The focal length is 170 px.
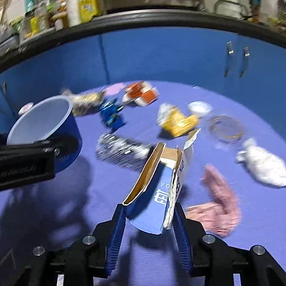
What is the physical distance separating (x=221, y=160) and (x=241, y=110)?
158 millimetres

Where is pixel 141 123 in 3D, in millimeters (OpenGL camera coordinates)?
(-2, 32, -283)

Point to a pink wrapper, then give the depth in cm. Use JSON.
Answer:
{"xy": [218, 206], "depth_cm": 14.5}

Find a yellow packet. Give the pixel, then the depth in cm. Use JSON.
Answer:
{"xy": [177, 120], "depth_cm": 24.8}

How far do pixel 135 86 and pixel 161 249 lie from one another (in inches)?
10.86

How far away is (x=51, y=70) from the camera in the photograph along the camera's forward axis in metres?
0.40

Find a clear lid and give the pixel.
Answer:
(227, 129)

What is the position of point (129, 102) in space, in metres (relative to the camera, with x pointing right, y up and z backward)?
(-0.027, 0.081, -0.332)

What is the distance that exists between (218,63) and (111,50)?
11.43 inches

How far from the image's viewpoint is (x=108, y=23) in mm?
337

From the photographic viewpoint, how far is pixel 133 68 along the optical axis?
16.68 inches

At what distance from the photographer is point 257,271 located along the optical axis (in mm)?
42

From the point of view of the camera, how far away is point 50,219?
0.538ft

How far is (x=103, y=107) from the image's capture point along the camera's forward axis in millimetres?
280

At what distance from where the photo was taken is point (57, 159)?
0.15 m

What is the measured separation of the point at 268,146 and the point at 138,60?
35.7 centimetres

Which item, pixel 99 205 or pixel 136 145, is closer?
pixel 99 205

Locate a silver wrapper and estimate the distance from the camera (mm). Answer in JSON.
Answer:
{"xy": [120, 149], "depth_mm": 207}

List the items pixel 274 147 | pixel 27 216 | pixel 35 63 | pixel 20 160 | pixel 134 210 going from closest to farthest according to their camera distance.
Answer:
pixel 20 160 < pixel 134 210 < pixel 27 216 < pixel 274 147 < pixel 35 63

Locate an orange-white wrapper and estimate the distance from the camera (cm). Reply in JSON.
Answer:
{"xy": [141, 94], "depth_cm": 32.2}

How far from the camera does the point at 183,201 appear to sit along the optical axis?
17.4 centimetres

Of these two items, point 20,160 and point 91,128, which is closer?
point 20,160

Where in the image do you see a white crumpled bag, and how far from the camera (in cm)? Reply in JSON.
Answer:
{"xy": [264, 165], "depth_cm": 17.3}
